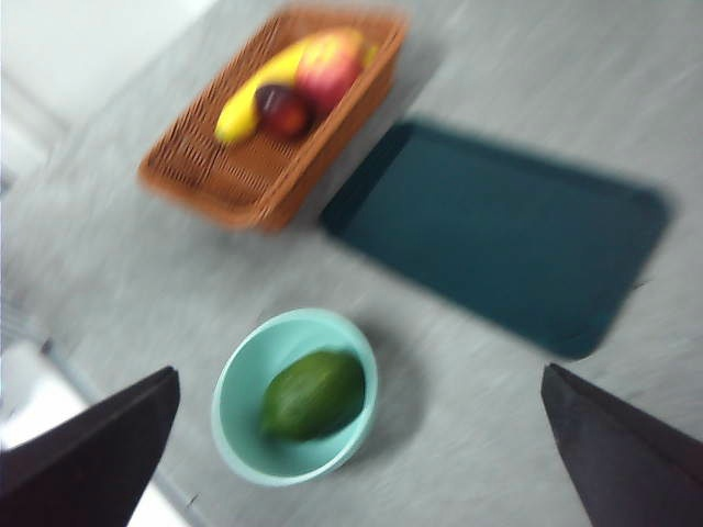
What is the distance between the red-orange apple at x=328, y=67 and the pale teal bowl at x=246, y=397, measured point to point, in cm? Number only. 33
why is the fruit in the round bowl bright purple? it isn't purple, the fruit in the bowl is dark green.
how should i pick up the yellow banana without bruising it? grip it gently around the middle
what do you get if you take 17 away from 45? you get 28
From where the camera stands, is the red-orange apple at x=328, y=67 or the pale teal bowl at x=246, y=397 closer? pale teal bowl
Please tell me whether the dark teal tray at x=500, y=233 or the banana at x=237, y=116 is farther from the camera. banana
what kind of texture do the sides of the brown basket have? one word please woven
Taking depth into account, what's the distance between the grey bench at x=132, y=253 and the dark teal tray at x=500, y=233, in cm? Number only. 40
